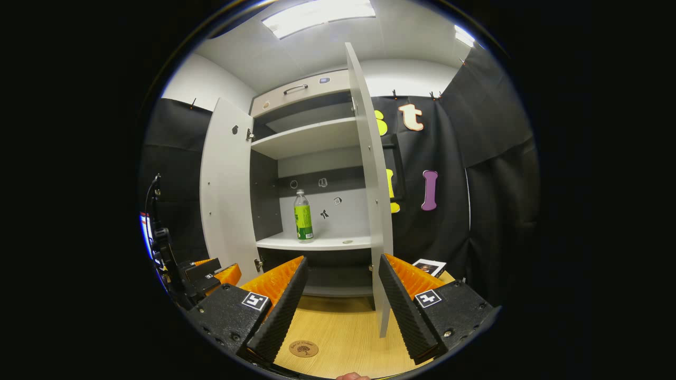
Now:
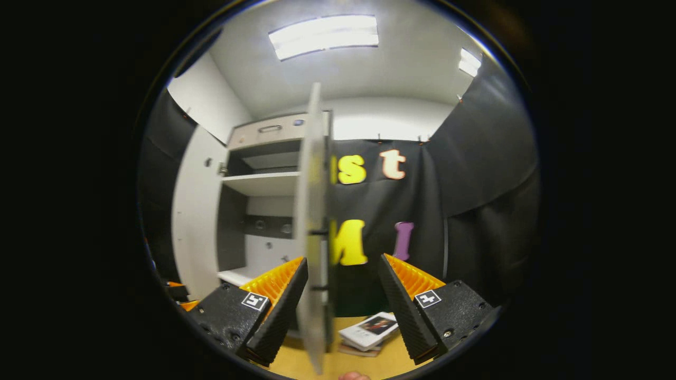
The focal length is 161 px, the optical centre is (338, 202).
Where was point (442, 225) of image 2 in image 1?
[463, 175]
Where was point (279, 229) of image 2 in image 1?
[314, 184]
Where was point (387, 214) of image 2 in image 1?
[413, 163]
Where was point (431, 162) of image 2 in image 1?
[445, 115]
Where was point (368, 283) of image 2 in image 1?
[403, 233]
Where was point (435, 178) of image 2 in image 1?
[451, 132]
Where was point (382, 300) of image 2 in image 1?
[416, 250]
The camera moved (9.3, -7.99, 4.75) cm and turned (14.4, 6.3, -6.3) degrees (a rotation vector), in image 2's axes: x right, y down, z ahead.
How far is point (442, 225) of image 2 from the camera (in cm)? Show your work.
In image 1: (463, 175)
Lens distortion: too large to triangulate
Estimated depth ≈ 91.1 cm
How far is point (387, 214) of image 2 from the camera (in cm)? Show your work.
In image 1: (413, 163)
Lens distortion: too large to triangulate
Estimated depth ≈ 96.5 cm
